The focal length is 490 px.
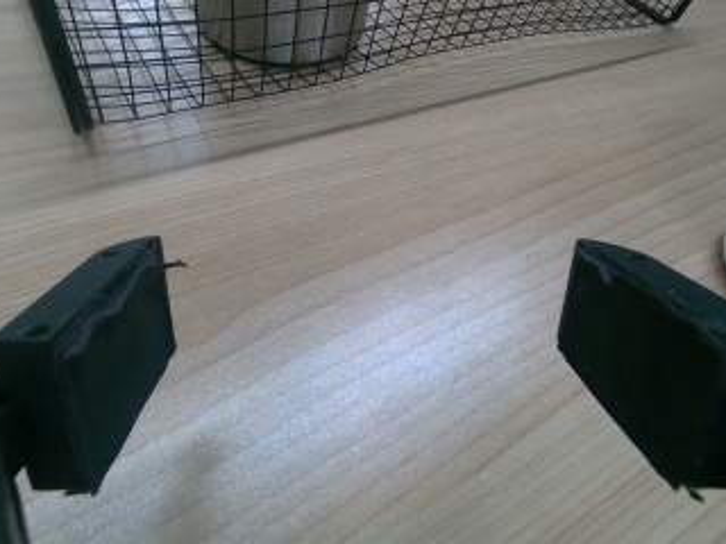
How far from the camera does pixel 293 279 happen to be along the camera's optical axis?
0.166m

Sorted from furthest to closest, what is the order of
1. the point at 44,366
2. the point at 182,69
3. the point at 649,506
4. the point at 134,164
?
the point at 182,69 → the point at 134,164 → the point at 649,506 → the point at 44,366

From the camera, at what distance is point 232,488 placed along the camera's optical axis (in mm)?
125

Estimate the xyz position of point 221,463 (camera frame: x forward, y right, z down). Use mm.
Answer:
(128, -38, 51)

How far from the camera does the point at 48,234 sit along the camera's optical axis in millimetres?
159

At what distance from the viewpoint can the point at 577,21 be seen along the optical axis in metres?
0.316

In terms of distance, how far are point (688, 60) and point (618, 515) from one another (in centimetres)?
29.2

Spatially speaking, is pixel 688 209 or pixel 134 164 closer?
pixel 134 164

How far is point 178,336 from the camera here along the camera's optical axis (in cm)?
14.6

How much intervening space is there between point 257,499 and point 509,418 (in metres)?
0.077

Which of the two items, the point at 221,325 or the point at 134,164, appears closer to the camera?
the point at 221,325

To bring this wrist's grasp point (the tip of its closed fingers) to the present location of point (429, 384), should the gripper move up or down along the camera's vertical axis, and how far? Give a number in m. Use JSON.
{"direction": "down", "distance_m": 0.039}

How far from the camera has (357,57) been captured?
25.1 cm

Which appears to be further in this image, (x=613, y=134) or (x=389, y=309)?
(x=613, y=134)

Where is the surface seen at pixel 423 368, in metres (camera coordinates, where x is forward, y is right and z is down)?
(0.155, 0.019, 0.030)

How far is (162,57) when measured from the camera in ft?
0.734

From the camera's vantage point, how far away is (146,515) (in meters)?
0.118

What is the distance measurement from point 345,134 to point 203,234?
0.264ft

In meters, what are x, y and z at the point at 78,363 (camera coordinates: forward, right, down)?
(0.064, -0.038, 0.012)

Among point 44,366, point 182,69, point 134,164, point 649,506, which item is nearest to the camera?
point 44,366

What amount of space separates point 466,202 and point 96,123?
0.153m

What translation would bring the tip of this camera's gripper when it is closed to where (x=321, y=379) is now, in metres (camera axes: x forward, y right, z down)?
(0.039, -0.011, 0.037)

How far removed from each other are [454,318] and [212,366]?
0.264 feet

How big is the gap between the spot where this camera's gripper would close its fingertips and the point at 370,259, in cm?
6.9

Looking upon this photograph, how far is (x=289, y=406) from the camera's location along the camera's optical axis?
0.141 meters

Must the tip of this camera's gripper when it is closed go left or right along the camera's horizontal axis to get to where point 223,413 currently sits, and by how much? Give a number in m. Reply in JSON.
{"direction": "left", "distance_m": 0.038}

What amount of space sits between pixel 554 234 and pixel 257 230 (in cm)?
11.7
